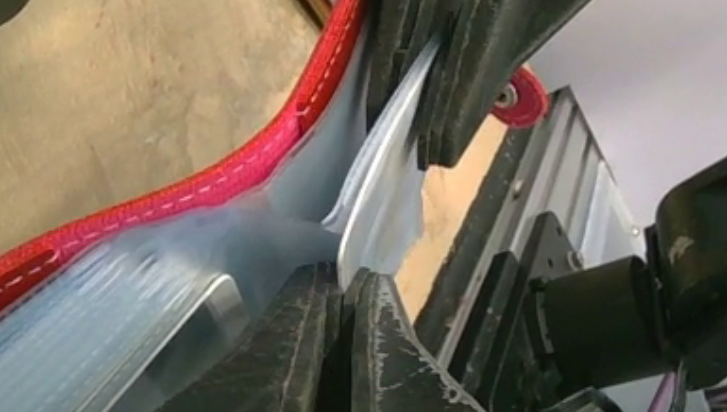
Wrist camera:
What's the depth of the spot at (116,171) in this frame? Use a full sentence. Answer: From the lens, the spot at (116,171) is about 24.2 centimetres away.
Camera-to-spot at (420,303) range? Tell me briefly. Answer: The spot at (420,303) sits 37.3 centimetres from the camera.
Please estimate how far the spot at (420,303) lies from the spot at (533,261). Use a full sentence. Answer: Going straight from the spot at (420,303) to the spot at (533,261) covers 12.4 centimetres.
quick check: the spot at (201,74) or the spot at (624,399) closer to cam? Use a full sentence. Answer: Depth-wise, of the spot at (201,74) and the spot at (624,399), the nearer is the spot at (201,74).
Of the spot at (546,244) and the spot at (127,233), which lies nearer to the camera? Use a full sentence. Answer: When the spot at (546,244) and the spot at (127,233) are compared by distance to the camera, the closer is the spot at (127,233).
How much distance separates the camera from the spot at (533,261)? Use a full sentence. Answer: The spot at (533,261) appears at a camera distance of 47.2 centimetres.
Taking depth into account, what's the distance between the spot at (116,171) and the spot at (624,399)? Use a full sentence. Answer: distance from the spot at (116,171) to the spot at (624,399) is roughly 33.9 centimetres
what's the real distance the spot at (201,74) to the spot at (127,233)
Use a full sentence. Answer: The direct distance between the spot at (201,74) and the spot at (127,233) works out to 17.0 centimetres.
